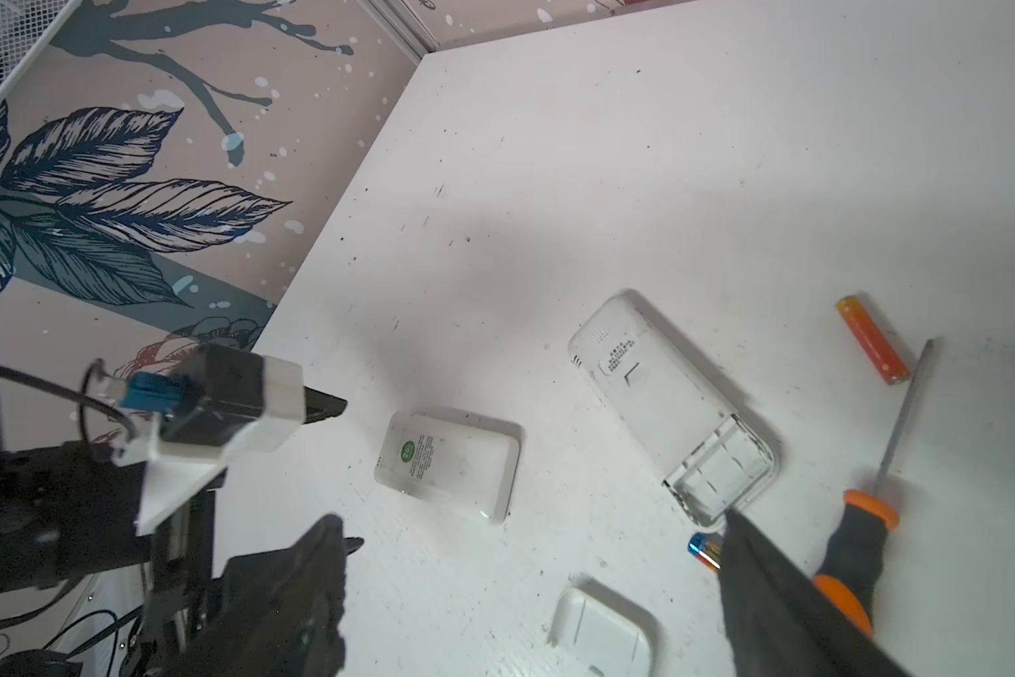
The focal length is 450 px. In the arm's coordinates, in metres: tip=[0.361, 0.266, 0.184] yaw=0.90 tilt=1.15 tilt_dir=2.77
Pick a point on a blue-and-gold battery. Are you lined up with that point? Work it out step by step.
Blue-and-gold battery: at (704, 548)
Spot straight below the gripper: (720, 571)
Error right in the picture ≈ -0.003 m
Error up in the picture ≈ 0.009 m
Picture right, in the arm's axes = (cos(yaw), sin(yaw)) = (cos(0.90), sin(0.90)) = (0.622, 0.783)
Picture up, in the arm's axes = (-sin(yaw), cos(yaw)) = (-0.783, 0.622)
Move = error right × picture right + error up × picture up = -0.003 × (0.622, 0.783) + 0.009 × (-0.783, 0.622) = (-0.009, 0.003) m
Goal = tip + move = (0.361, 0.266) + (-0.009, 0.003) = (0.352, 0.269) m
Length of the move = √((-0.009)² + 0.003²) = 0.009 m
Lined up (within 0.02 m)? 0.009 < 0.02, so yes
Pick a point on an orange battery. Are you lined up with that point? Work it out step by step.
Orange battery: at (889, 366)
Spot straight below the gripper: (720, 571)
Error right in the picture ≈ 0.095 m
Error up in the picture ≈ 0.072 m
Picture right, in the arm's axes = (cos(yaw), sin(yaw)) = (cos(0.90), sin(0.90)) = (0.622, 0.783)
Picture up, in the arm's axes = (-sin(yaw), cos(yaw)) = (-0.783, 0.622)
Move = error right × picture right + error up × picture up = 0.095 × (0.622, 0.783) + 0.072 × (-0.783, 0.622) = (0.003, 0.119) m
Goal = tip + move = (0.361, 0.266) + (0.003, 0.119) = (0.364, 0.385) m
Length of the move = √(0.003² + 0.119²) = 0.119 m
Lined up (within 0.02 m)? 0.119 ≥ 0.02, so no
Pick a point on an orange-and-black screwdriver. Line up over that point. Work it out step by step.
Orange-and-black screwdriver: at (850, 570)
Spot straight below the gripper: (720, 571)
Error right in the picture ≈ 0.054 m
Error up in the picture ≈ -0.002 m
Picture right, in the arm's axes = (cos(yaw), sin(yaw)) = (cos(0.90), sin(0.90)) = (0.622, 0.783)
Picture up, in the arm's axes = (-sin(yaw), cos(yaw)) = (-0.783, 0.622)
Move = error right × picture right + error up × picture up = 0.054 × (0.622, 0.783) + (-0.002) × (-0.783, 0.622) = (0.035, 0.041) m
Goal = tip + move = (0.361, 0.266) + (0.035, 0.041) = (0.396, 0.307) m
Length of the move = √(0.035² + 0.041²) = 0.054 m
Lined up before the move (within 0.02 m)? 0.054 ≥ 0.02, so no
